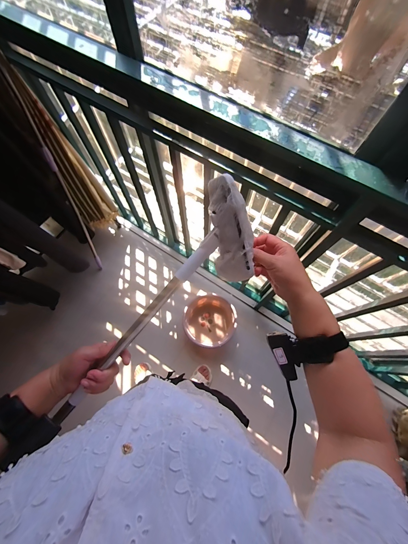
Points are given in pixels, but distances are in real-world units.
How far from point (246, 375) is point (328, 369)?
1.048 metres

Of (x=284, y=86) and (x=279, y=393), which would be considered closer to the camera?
(x=284, y=86)

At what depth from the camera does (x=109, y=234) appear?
1.465m

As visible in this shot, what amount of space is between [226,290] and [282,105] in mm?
954

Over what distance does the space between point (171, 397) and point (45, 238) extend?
1401 mm

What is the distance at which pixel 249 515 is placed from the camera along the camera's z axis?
0.605 ft

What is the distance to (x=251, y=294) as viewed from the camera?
1.384 metres

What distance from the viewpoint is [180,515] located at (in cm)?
17.8

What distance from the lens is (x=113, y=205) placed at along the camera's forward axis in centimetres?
141.5

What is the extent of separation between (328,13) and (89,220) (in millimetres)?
1342

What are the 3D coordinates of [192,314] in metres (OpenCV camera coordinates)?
(-0.070, 0.253, 1.349)

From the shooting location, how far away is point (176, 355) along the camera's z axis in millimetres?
1321

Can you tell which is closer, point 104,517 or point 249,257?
point 104,517

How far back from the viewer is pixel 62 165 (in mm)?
1107

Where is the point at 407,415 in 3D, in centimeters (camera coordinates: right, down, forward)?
(97.0, 68.7, 108.1)

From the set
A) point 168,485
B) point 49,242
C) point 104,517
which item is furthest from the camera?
point 49,242

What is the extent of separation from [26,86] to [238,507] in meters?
1.277

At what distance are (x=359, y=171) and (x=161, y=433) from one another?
52.5 centimetres

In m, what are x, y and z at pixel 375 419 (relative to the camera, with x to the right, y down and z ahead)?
(0.203, 0.174, 0.267)

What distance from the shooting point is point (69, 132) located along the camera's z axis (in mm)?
1042

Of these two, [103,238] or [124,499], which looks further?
[103,238]

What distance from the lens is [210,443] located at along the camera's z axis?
221 mm

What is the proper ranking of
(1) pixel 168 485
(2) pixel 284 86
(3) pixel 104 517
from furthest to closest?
(2) pixel 284 86 > (1) pixel 168 485 > (3) pixel 104 517
